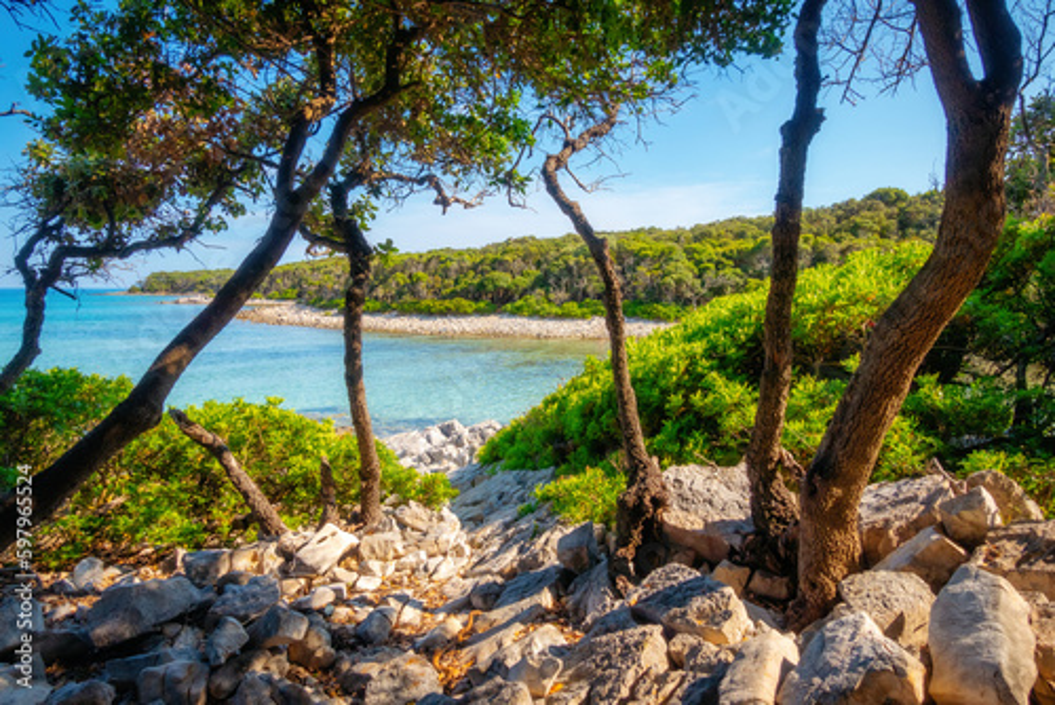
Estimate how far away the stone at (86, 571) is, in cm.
379.5
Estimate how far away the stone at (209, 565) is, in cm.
380.1
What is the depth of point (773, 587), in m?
3.088
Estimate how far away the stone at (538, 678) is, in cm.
235.0
